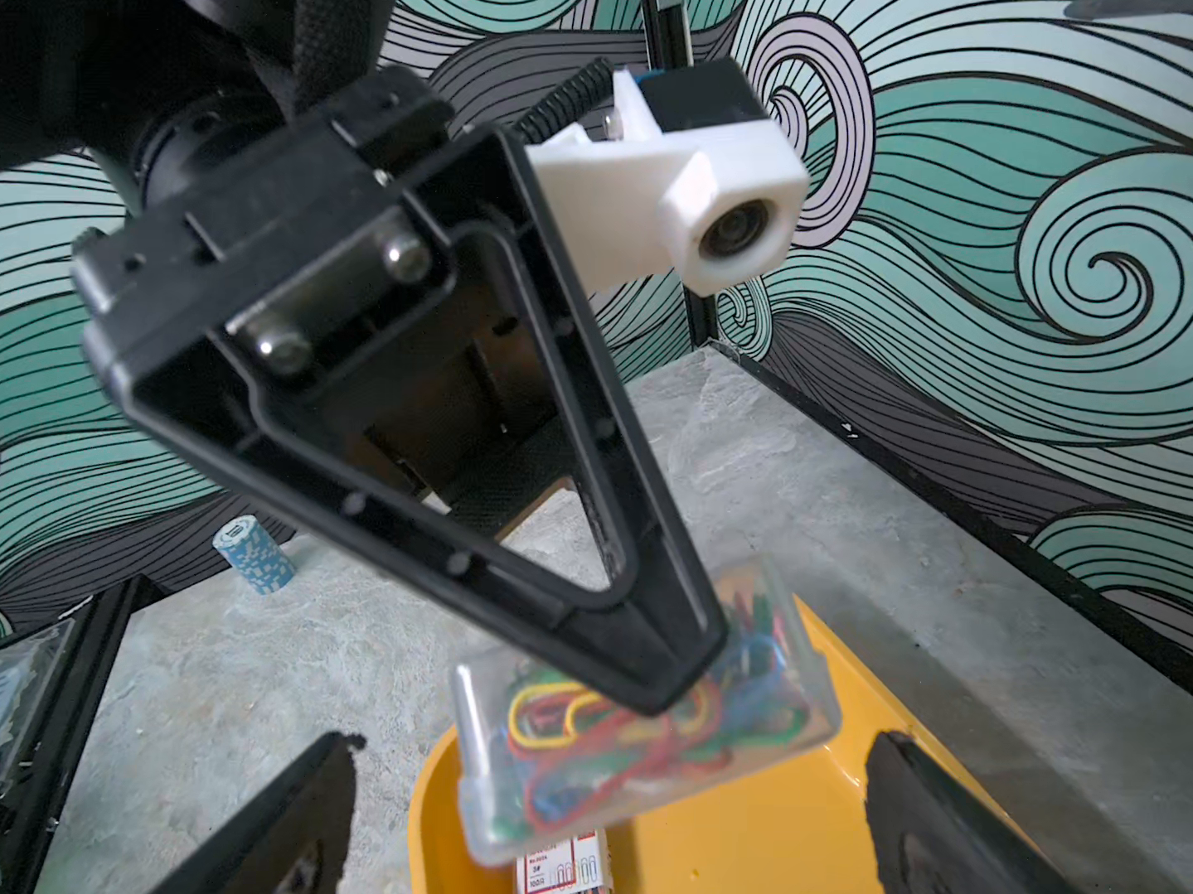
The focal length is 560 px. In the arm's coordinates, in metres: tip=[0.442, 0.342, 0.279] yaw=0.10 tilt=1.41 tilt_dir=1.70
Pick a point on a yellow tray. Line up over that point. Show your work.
Yellow tray: at (745, 865)
Going straight down, the gripper lands at: (604, 766)
Error right in the picture ≈ 0.028 m
Error up in the picture ≈ 0.076 m (as if seen from straight overhead; perspective puts the point's pixel below the landing spot)
Picture right, in the arm's axes = (cos(yaw), sin(yaw)) = (cos(0.10), sin(0.10)) = (0.995, 0.100)
Picture up, in the arm's axes = (-sin(yaw), cos(yaw)) = (-0.100, 0.995)
Move = error right * picture right + error up * picture up = 0.028 * (0.995, 0.100) + 0.076 * (-0.100, 0.995) = (0.020, 0.078) m
New position = tip + move = (0.442, 0.342) + (0.020, 0.078) = (0.462, 0.420) m
Length of the move = sqrt(0.020^2 + 0.078^2) = 0.081 m
Lined up to begin with (within 0.02 m)? 0.081 >= 0.02, so no
